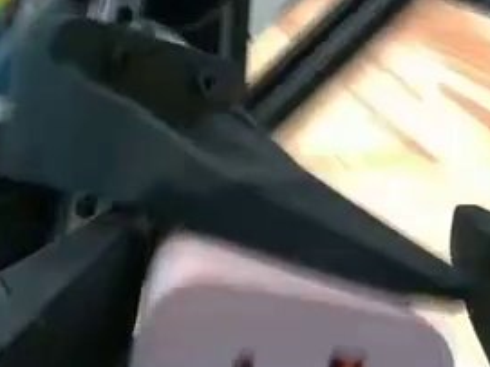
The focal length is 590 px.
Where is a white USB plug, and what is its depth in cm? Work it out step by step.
Position in the image: (284, 357)
Edge pixels: (136, 340), (443, 340)
Span in pixels = 443 - 136 = 307 px
True span ≈ 3.9 cm
Distance from the camera = focal length · true span / span in pixels = 590 · 3.9 / 307 = 7.5 cm
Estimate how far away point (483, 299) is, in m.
0.09
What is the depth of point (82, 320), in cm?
7.6
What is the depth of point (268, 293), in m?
0.07
